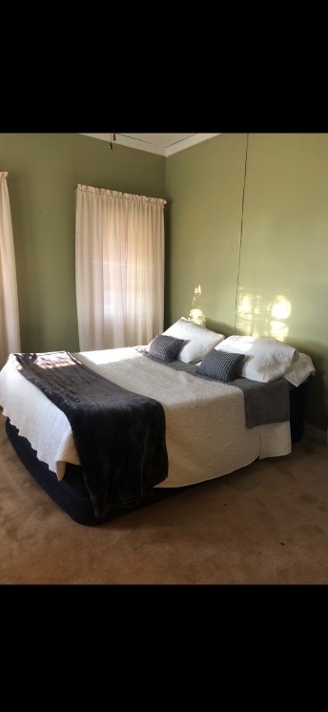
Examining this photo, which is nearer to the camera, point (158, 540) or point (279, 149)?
point (158, 540)

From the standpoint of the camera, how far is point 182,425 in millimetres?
2062

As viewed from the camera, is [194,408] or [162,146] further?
[162,146]

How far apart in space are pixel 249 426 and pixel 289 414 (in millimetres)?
404

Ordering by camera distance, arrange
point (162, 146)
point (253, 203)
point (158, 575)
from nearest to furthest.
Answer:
point (158, 575), point (253, 203), point (162, 146)

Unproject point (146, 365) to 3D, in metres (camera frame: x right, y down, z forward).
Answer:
(-0.14, 0.08, 2.97)

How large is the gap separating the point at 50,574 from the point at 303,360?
2.15 m

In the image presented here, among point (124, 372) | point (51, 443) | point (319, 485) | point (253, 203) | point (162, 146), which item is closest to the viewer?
point (51, 443)

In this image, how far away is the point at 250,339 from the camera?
293cm

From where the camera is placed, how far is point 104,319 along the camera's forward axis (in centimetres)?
398

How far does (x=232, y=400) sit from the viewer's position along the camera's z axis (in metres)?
2.27

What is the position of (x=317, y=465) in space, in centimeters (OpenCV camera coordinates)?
(108, 77, 255)

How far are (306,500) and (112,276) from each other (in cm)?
287

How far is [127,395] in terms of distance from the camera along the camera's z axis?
2136 mm

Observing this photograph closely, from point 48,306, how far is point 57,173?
1.30 m

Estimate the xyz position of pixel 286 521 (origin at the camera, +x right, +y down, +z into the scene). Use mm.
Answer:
(660, 891, 1941)

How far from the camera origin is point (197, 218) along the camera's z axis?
389 cm

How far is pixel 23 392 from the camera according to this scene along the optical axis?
2.30 metres

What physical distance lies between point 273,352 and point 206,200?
1.94m

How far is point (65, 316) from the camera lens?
3829mm

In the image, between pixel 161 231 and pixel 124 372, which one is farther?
pixel 161 231

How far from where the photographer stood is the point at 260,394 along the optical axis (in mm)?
2429

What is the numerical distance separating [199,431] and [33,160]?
2.99 m
